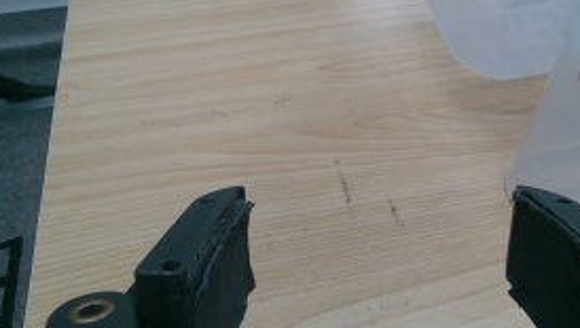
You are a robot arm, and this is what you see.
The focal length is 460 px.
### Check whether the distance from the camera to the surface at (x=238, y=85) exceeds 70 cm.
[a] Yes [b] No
b

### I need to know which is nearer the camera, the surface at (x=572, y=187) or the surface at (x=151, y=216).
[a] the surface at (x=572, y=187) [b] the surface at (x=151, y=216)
a

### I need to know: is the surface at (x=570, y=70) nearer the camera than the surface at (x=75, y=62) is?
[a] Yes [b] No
a

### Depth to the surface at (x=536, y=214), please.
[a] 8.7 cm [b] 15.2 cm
a

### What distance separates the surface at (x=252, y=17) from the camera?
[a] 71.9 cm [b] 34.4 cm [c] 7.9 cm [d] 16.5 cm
b

